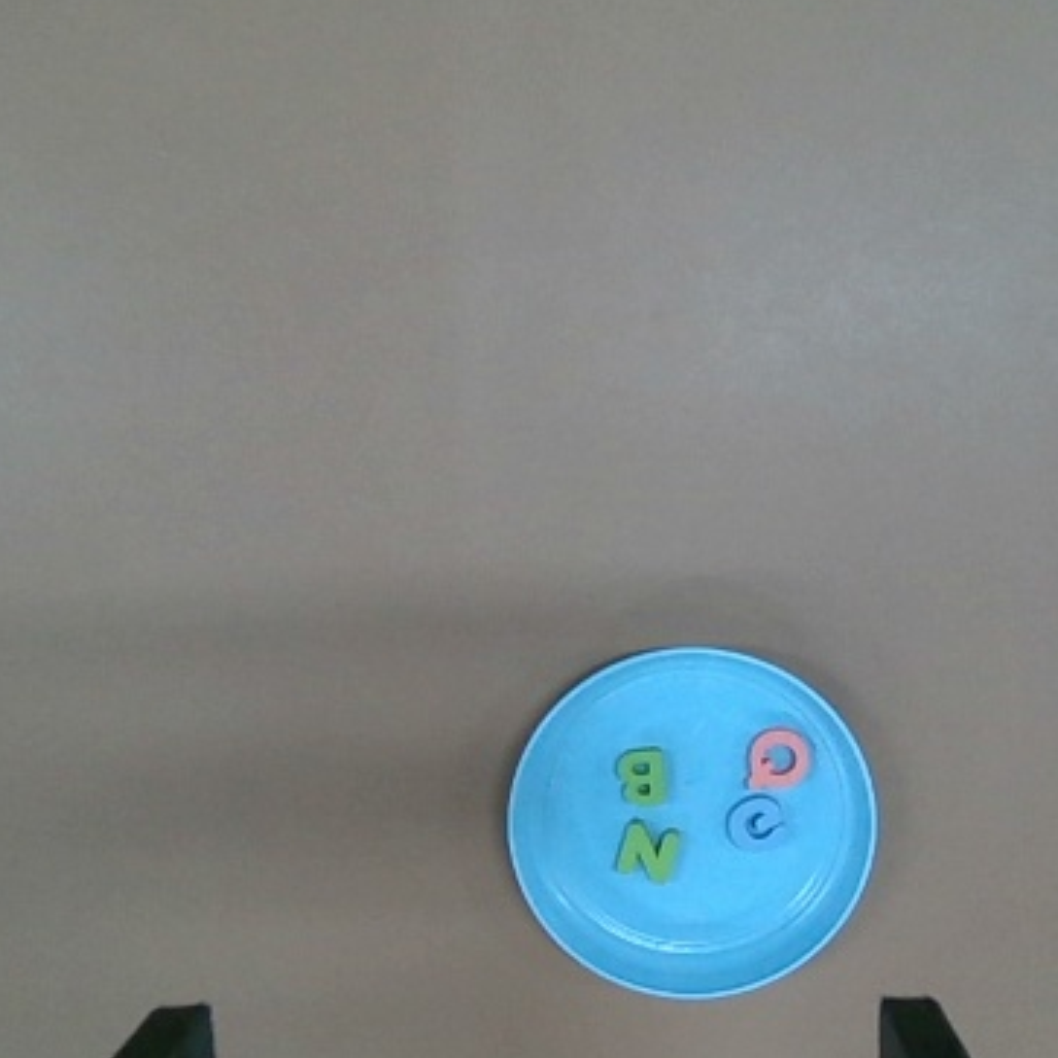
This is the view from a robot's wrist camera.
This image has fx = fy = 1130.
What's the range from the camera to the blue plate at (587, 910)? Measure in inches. about 24.9 inches
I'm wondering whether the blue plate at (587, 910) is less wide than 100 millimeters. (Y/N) N
